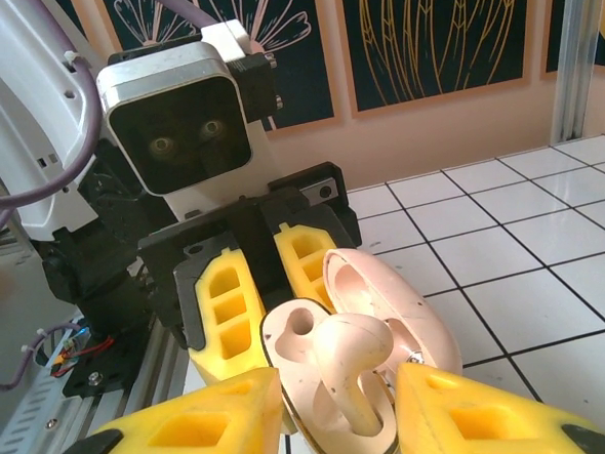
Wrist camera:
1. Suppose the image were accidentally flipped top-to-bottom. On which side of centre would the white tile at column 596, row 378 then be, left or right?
right
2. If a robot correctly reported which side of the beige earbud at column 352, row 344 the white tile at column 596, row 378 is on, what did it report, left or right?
right
